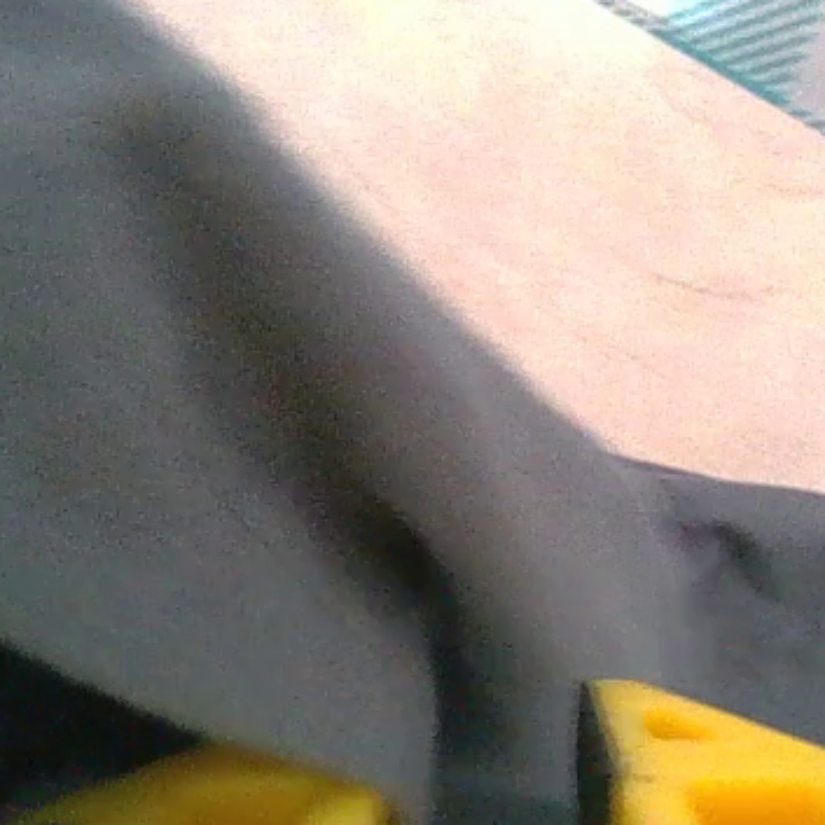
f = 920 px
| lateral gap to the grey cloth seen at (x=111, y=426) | Left 2.9 centimeters |
